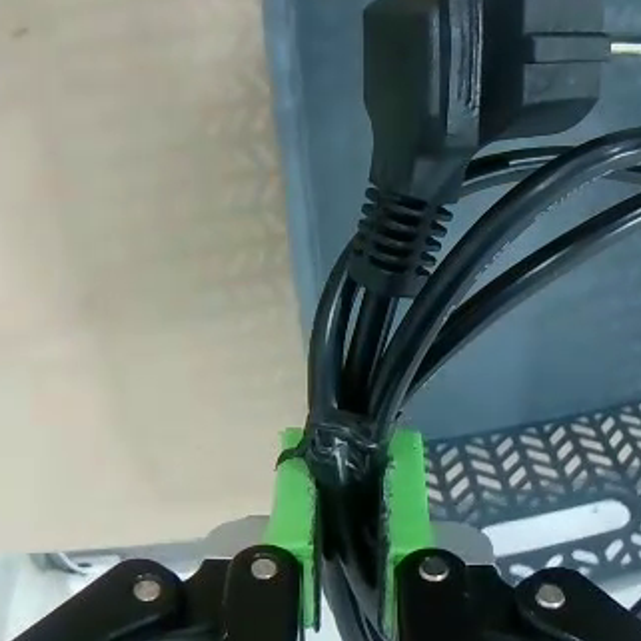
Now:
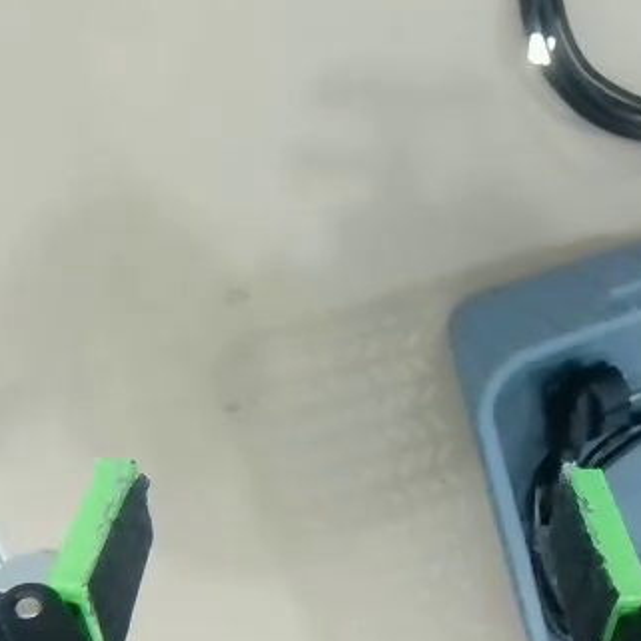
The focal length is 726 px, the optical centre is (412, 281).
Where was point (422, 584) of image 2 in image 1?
[214, 286]
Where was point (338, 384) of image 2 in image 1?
[145, 16]
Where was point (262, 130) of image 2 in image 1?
out of view
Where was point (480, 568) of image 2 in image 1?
[284, 277]
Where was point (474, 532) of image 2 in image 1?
[281, 229]
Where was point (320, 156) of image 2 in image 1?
out of view
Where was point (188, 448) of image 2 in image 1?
out of view
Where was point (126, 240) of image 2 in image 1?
out of view
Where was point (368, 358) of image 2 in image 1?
out of view
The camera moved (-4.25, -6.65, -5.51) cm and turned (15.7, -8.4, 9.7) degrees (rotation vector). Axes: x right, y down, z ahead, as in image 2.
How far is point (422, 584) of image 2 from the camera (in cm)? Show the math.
In image 1: (214, 286)
Lens distortion: too large to triangulate
Estimated depth ≈ 39.8 cm
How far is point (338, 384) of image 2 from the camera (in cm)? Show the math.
In image 1: (145, 16)
Lens distortion: too large to triangulate
Estimated depth ≈ 36.8 cm
